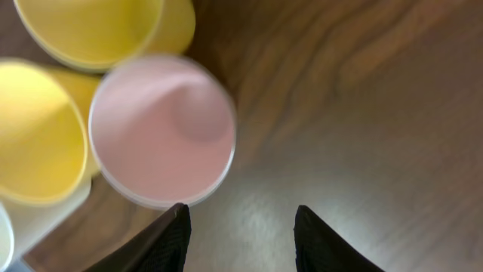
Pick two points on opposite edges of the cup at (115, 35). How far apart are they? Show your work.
Physical size: about 9.6 cm
Edge pixels: (32, 35), (192, 35)
Size in pixels = 192 - 32 = 160 px
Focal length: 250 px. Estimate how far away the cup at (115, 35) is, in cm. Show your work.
Depth = focal length * physical size / size in pixels = 250 * 9.6 / 160 = 15.0 cm
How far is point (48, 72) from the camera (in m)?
0.123
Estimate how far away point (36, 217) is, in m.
0.158
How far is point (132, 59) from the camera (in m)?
0.129
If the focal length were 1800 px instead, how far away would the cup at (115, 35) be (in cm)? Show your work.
Depth = focal length * physical size / size in pixels = 1800 * 9.6 / 160 = 108.0 cm
